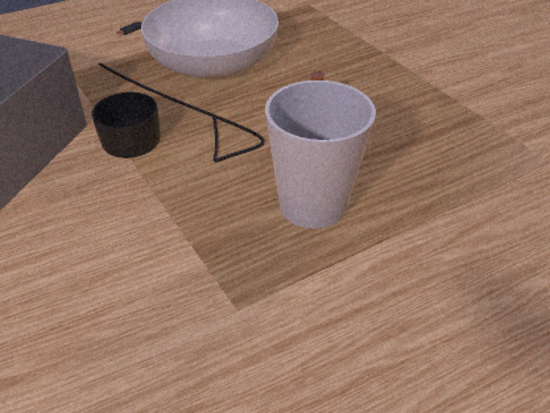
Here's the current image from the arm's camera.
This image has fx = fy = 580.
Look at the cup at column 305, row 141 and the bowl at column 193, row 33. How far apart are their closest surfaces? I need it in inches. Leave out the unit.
6.4

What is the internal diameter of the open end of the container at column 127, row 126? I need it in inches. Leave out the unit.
2.3

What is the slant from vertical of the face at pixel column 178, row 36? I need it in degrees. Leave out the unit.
55

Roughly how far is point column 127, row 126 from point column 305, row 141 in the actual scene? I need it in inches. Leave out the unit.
9.7

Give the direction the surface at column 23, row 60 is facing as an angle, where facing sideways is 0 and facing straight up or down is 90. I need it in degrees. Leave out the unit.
0

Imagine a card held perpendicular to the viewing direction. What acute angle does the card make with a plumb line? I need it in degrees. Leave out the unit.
43

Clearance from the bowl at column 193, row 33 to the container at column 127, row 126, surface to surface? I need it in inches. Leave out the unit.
2.5

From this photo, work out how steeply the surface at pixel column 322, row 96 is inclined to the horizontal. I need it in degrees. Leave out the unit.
82

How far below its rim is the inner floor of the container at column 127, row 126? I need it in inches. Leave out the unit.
1.1

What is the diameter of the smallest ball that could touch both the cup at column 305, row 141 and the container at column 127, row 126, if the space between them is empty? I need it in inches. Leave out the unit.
5.4

